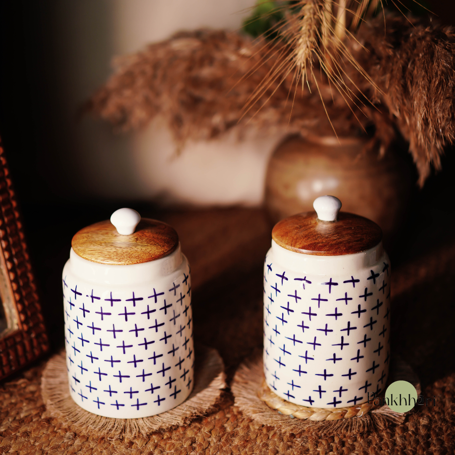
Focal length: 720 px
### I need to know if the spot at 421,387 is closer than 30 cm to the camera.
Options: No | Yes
No

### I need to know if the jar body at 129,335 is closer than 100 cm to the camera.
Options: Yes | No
Yes

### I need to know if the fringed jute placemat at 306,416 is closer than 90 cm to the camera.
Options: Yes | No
Yes

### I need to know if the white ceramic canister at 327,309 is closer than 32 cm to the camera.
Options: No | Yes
No

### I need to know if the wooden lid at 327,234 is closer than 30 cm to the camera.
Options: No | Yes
No

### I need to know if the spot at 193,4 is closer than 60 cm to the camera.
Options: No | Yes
No

